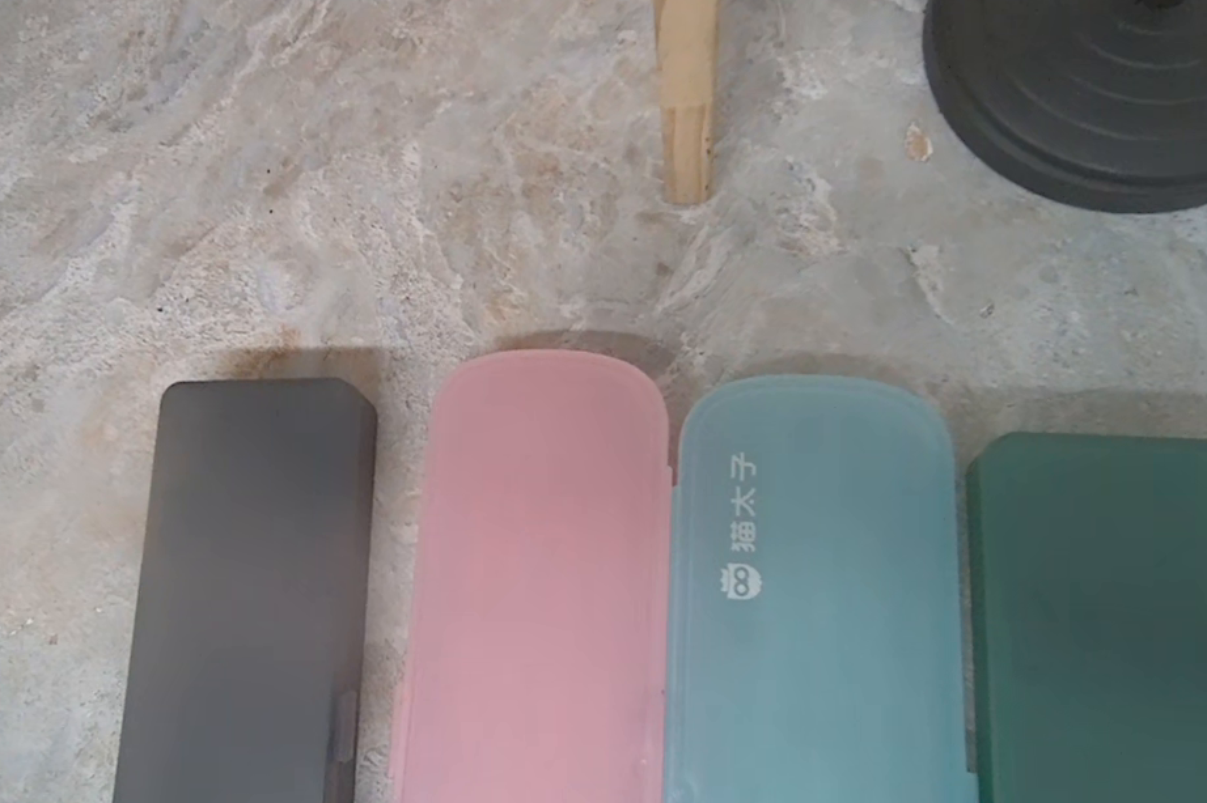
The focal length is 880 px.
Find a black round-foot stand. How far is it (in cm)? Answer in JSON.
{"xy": [1122, 107], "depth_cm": 25.3}
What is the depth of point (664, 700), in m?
0.249
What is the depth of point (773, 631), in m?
0.241
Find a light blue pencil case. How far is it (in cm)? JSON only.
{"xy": [817, 751], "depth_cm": 23.2}
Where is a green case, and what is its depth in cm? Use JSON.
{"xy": [1157, 746], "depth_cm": 21.1}
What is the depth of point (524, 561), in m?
0.264
